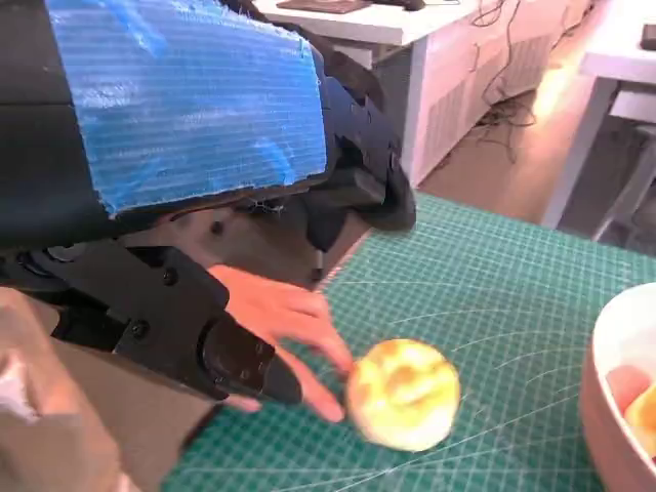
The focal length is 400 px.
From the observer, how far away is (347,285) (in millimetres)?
402

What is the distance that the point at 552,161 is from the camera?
199.5 cm

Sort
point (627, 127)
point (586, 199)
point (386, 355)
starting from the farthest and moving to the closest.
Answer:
point (586, 199) → point (627, 127) → point (386, 355)

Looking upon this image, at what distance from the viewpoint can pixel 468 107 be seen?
2087 mm

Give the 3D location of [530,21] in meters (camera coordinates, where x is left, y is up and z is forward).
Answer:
(-1.136, 1.269, 2.219)

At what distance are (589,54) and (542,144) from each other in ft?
4.370

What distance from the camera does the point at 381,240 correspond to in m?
0.459

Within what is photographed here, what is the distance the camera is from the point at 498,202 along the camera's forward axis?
67.45 inches

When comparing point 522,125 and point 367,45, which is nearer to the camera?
point 367,45

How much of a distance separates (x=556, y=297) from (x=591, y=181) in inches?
44.89

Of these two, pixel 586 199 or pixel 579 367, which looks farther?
pixel 586 199

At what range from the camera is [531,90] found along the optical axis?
2.832 metres

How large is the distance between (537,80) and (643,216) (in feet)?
7.475

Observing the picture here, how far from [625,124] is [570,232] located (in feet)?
1.526

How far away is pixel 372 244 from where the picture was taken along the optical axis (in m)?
0.454

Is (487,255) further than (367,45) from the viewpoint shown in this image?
No

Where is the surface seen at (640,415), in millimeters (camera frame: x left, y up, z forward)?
(-209, -112, 266)

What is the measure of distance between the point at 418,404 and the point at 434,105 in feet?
5.284

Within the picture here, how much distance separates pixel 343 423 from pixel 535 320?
0.672ft

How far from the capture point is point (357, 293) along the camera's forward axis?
1.295ft

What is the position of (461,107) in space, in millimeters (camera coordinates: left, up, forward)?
(-672, 703, 1990)

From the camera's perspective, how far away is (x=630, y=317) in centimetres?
26.8

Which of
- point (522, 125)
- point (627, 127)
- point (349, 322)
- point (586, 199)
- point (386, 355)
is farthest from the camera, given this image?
point (522, 125)
